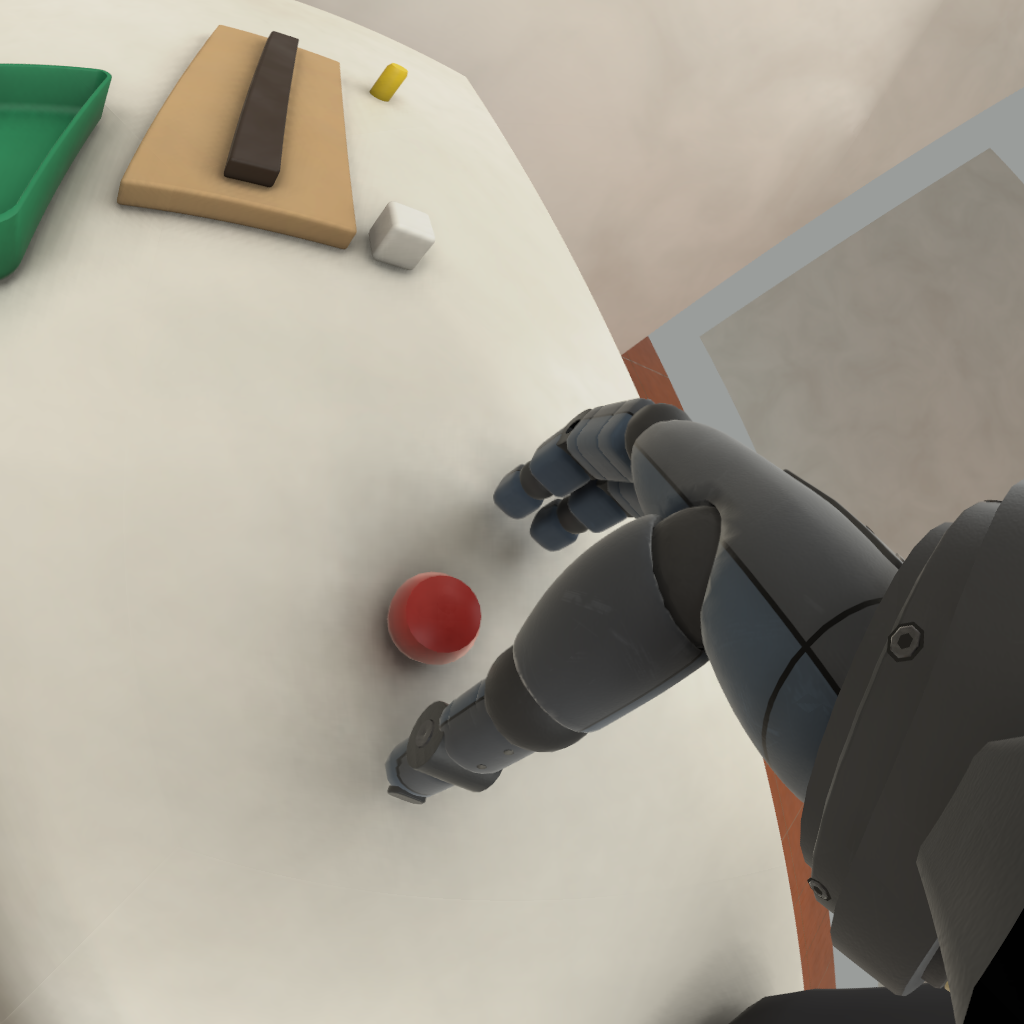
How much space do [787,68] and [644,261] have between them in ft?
2.16

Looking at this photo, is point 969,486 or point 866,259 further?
point 866,259

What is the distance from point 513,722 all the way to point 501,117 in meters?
0.98

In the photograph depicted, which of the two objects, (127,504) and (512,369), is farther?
(512,369)

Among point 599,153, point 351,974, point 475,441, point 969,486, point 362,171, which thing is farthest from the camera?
point 969,486

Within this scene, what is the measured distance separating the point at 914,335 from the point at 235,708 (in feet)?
12.27

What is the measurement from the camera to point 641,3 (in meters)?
0.49

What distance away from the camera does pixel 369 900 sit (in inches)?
4.00

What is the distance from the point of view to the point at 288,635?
0.403 ft

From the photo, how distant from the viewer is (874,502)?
264.5cm

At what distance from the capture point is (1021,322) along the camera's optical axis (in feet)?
5.77

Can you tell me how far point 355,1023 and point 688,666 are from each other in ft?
0.44

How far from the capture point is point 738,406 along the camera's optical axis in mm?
3376

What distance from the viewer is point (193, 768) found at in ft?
0.30

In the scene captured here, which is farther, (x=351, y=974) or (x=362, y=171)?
(x=362, y=171)

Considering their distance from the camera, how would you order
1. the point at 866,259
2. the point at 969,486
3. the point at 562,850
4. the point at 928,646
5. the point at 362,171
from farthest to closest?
the point at 866,259, the point at 969,486, the point at 362,171, the point at 562,850, the point at 928,646

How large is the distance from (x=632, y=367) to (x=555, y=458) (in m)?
2.36

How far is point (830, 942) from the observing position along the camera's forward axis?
5.263ft

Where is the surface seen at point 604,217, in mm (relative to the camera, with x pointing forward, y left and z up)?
(1009, -218, 692)

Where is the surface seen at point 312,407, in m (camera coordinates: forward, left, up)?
(0.157, 0.068, 0.036)

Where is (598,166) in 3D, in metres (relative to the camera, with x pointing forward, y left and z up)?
(0.858, -0.183, 0.730)

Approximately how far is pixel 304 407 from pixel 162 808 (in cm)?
12.9

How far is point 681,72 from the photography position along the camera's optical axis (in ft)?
2.10
